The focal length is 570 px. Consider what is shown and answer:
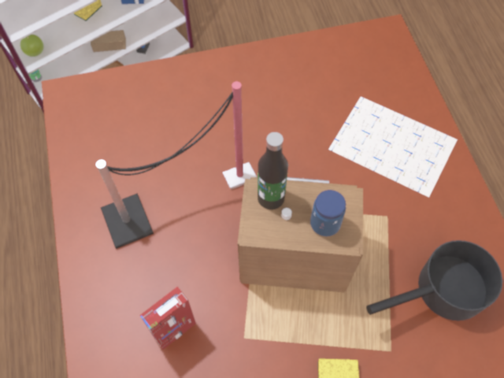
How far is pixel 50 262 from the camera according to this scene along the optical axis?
6.898 feet

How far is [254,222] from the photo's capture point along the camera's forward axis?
1.206 m

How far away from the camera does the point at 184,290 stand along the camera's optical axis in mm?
1385

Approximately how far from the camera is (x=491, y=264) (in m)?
1.341

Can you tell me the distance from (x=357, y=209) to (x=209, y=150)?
1.699ft

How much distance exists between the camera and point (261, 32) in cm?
263.6

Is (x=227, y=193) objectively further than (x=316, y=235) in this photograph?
Yes

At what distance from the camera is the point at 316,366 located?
4.268ft

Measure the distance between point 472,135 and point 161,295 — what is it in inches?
62.35

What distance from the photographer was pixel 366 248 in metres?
1.438

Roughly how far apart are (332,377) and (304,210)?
383 millimetres

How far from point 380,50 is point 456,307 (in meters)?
0.841

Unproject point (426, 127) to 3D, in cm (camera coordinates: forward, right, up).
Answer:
(161.1, 49.5, 17.3)

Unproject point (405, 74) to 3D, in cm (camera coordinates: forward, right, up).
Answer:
(170.2, 45.9, 34.4)

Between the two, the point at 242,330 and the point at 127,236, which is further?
the point at 127,236

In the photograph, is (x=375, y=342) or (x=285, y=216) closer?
(x=285, y=216)

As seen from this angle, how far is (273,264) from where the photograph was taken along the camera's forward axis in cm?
126.2

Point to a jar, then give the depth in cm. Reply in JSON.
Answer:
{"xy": [327, 213], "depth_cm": 110.8}
